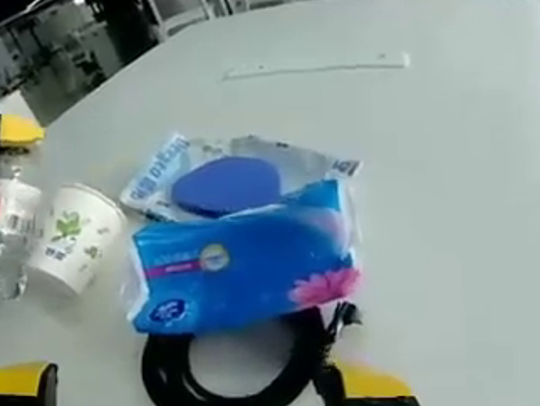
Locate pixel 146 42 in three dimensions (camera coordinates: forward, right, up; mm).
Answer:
(3183, -1177, 1659)

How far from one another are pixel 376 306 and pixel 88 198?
0.23m

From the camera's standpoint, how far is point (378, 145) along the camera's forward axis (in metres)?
0.32

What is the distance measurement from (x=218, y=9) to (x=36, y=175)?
3.49m

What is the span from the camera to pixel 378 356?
0.17 m

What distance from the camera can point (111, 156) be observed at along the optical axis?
1.475 ft

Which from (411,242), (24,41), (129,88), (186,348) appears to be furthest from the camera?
(24,41)

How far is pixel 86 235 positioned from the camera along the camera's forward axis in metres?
0.25

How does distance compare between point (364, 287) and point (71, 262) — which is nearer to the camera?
point (364, 287)

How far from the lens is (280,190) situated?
286mm

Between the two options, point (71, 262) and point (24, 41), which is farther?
point (24, 41)

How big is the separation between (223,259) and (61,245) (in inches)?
5.22

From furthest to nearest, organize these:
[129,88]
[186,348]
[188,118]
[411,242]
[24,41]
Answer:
[24,41] → [129,88] → [188,118] → [411,242] → [186,348]

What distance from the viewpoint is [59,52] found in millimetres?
3993

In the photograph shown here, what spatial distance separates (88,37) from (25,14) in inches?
59.44

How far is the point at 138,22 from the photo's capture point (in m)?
3.08

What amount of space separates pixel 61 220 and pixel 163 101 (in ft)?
1.22

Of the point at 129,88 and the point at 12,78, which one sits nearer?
the point at 129,88

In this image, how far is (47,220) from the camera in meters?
0.24

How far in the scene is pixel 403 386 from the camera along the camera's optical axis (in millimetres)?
86

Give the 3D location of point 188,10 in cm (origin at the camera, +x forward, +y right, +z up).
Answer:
(257.7, -59.2, 160.7)

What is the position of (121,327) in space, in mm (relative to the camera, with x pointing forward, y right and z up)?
(224, -102, -90)

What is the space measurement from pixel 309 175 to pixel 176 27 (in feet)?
9.32
